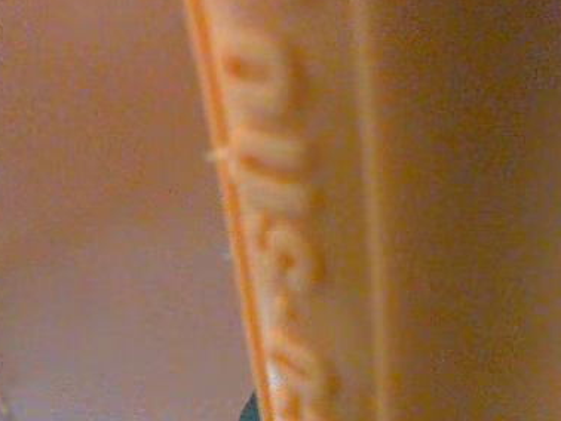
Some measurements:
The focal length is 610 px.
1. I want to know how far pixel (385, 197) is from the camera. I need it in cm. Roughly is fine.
about 5cm
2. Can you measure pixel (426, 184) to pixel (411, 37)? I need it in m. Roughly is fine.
about 0.01m
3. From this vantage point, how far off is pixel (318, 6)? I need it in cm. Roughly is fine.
about 5cm
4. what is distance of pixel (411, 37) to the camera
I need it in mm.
about 43mm
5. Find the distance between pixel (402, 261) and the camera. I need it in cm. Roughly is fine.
about 5cm
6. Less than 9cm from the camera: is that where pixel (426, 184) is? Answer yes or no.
yes
